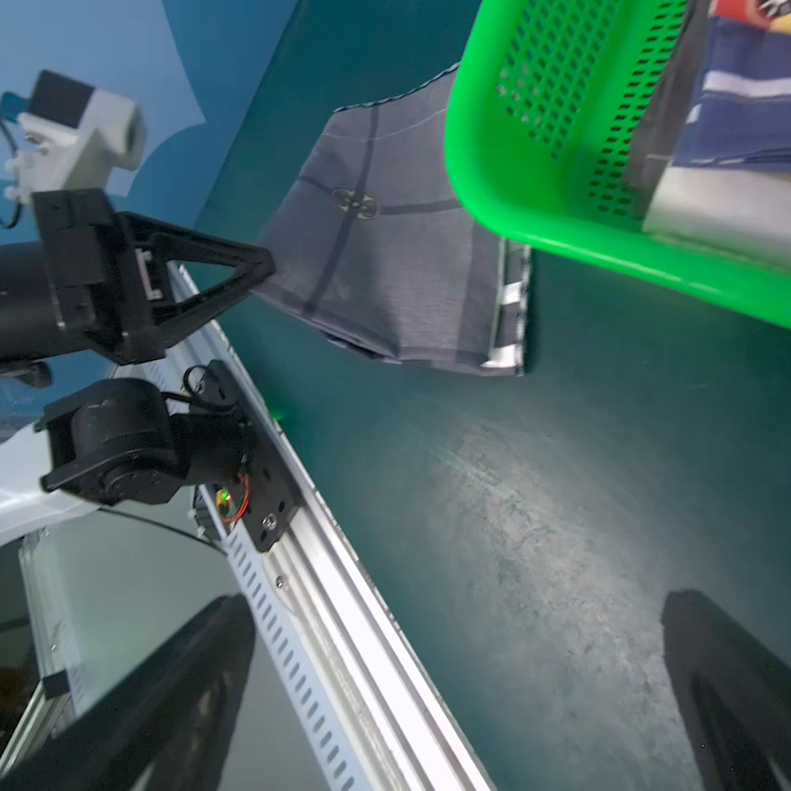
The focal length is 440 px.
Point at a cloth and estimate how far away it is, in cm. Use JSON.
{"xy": [395, 275], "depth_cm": 36.3}
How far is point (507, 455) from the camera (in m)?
0.300
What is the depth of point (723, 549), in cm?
23.0
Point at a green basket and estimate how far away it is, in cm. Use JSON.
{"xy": [562, 64], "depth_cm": 25.9}
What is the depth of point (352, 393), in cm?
38.4
